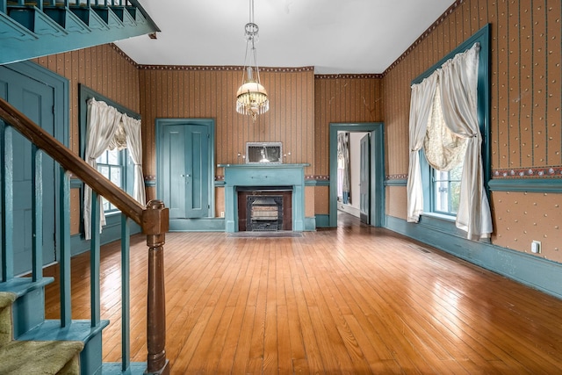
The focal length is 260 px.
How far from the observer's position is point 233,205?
202 inches

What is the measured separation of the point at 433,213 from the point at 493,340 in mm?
2746

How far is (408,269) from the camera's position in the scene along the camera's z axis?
9.62ft

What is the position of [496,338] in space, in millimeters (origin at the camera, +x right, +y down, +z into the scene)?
(1357, 951, 1628)

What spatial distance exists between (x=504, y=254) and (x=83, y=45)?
15.6ft

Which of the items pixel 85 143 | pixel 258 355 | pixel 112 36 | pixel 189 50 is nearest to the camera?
pixel 258 355

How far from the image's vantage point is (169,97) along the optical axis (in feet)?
17.6

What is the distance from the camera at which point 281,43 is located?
14.7 ft

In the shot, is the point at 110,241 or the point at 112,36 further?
the point at 110,241

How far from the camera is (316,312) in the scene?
77.5 inches

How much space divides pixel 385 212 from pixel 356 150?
2.92 metres

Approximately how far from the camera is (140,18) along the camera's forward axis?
352 cm

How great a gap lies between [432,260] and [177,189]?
459 centimetres

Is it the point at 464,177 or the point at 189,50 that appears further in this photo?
the point at 189,50

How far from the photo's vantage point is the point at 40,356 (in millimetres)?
973

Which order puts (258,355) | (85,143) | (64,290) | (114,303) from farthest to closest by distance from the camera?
(85,143) > (114,303) > (258,355) > (64,290)

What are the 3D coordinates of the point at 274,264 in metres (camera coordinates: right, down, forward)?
(-0.08, 0.93, 3.13)

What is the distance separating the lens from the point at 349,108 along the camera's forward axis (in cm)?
585

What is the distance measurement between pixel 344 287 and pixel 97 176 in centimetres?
216

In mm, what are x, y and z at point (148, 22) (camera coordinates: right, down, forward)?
(-1921, -2400, 3760)

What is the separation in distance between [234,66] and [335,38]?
2156 mm

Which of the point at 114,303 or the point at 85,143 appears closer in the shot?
the point at 114,303

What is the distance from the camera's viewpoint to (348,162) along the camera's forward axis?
335 inches
